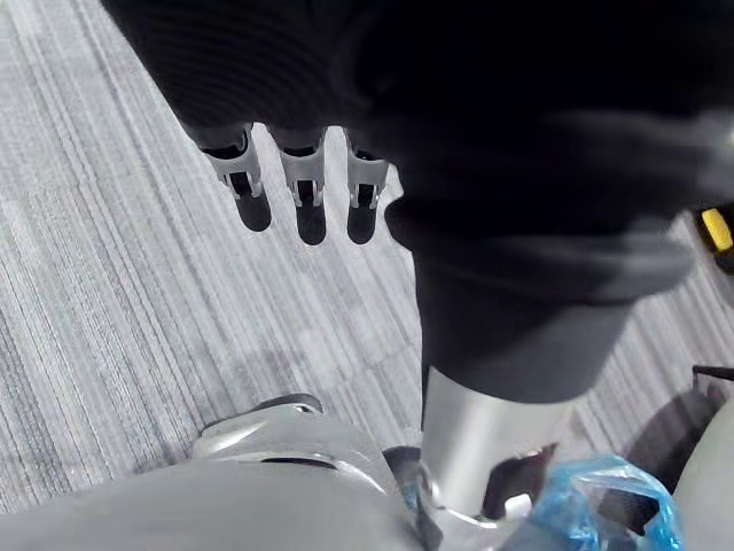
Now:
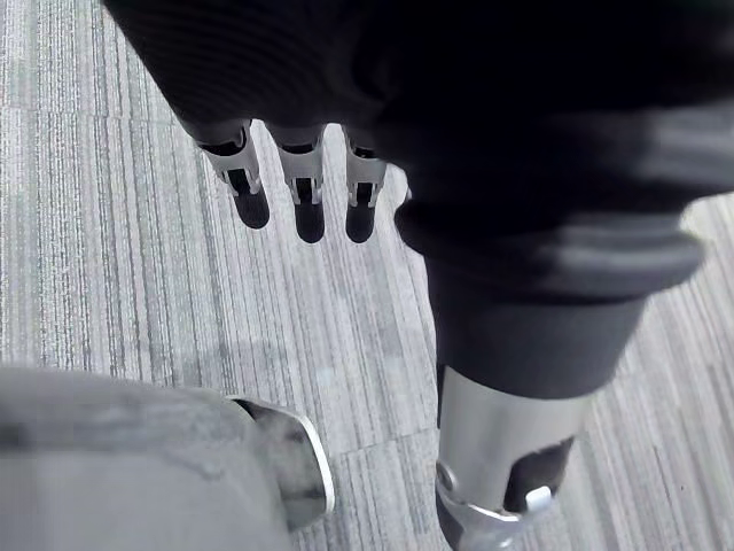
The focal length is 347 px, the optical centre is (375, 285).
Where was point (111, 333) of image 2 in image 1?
[141, 345]
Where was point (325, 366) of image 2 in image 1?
[303, 329]
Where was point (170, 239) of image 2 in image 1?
[158, 266]
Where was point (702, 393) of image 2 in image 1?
hidden
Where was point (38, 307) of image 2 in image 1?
[83, 340]
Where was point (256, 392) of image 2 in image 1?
[256, 360]
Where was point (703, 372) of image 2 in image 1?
hidden
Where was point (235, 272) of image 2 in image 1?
[214, 277]
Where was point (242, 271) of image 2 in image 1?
[219, 275]
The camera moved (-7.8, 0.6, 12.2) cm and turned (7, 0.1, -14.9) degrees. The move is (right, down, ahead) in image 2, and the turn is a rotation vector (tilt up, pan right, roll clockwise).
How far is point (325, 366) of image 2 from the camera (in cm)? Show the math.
Same point in image 1: (303, 329)
Lens distortion: small
Corrected for the turn = (303, 329) rotated by (-7, -0.1, 14.9) degrees = (286, 352)
Shift in x = 286 − 325 = -39 px
Pixels from centre = 286 − 375 = -89 px
Depth = (focal length × move right − pixels from centre × move ahead) / shift = (347 × (-7.8) − (-89) × 12.2) / (-39) = (-2706.6 − (-1085.8)) / (-39) = -1620.8 / (-39) = 41.6 cm
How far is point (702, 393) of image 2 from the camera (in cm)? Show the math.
Same point in image 1: hidden, so can't triangulate
Estimated depth ≈ 74.7 cm
